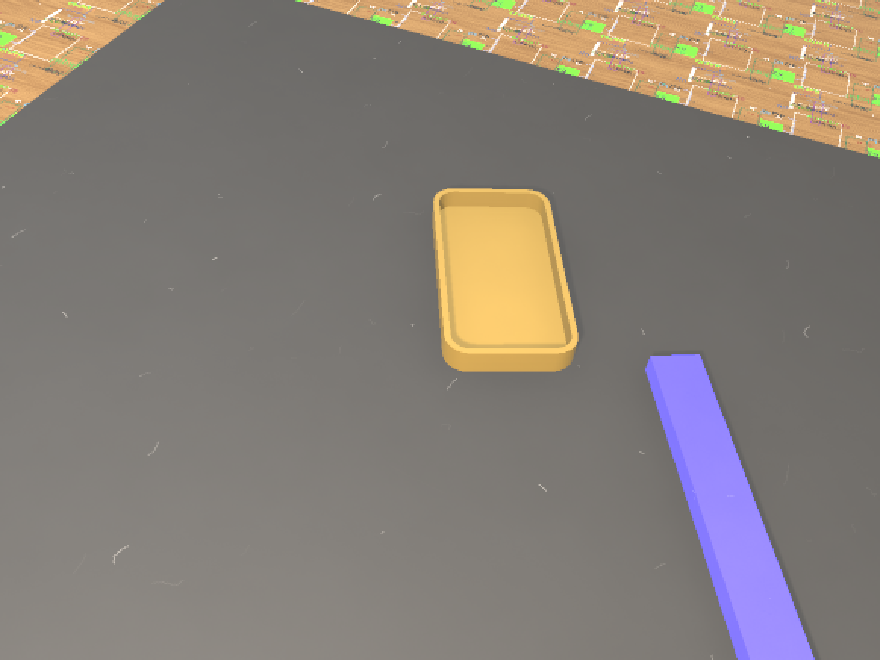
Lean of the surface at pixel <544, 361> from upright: 1°
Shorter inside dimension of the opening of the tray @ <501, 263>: 6.4 centimeters
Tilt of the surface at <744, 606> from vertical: 90°
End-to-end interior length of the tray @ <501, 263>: 12.6 centimeters
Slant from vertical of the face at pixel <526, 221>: 90°
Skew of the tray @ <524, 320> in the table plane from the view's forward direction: 7°
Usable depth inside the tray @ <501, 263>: 1.1 centimeters
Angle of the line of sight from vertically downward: 43°
